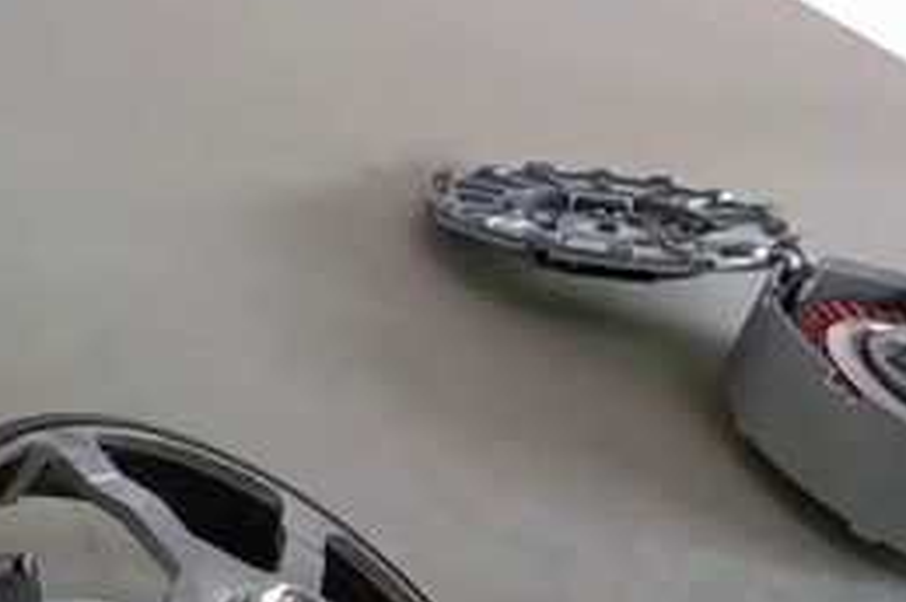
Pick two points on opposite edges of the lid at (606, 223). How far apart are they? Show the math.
Physical size ≈ 8.7 cm
Edge pixels: (430, 203), (798, 246)
Apparent size = sqrt((798 - 430)^2 + (246 - 203)^2) = 371 px
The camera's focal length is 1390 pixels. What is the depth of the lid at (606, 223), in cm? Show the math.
Depth = focal length * physical size / apparent size = 1390 * 8.7 / 371 = 32.6 cm
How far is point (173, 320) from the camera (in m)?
0.251
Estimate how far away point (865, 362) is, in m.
0.275
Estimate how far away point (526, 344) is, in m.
0.287
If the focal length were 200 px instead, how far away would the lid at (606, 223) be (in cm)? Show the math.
Depth = focal length * physical size / apparent size = 200 * 8.7 / 371 = 4.7 cm
